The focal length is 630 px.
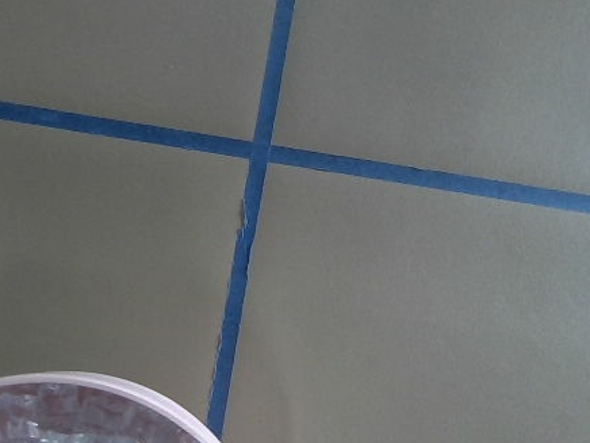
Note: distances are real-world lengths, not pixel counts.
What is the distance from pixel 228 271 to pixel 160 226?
0.153 ft

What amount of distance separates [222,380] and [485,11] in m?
0.258

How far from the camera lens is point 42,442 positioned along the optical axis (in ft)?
0.989

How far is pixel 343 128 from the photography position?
0.361m

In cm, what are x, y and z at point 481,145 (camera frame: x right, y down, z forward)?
(10.6, -4.3, 36.7)

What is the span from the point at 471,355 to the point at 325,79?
0.180m

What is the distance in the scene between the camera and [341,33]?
1.185ft

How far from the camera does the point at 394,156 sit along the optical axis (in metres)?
0.363

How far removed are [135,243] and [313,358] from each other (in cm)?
12.2

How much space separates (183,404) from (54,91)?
19.4 centimetres

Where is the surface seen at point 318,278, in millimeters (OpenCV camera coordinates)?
(13, 33, 361)

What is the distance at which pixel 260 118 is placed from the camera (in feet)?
1.176

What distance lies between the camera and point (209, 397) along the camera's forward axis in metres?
0.356

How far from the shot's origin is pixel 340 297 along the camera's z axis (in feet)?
1.187

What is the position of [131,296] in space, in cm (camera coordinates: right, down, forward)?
(-9.4, 4.3, 35.4)

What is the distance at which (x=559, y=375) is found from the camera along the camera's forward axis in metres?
0.370

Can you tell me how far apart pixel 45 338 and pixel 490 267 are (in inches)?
10.21

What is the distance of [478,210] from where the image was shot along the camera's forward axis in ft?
1.203
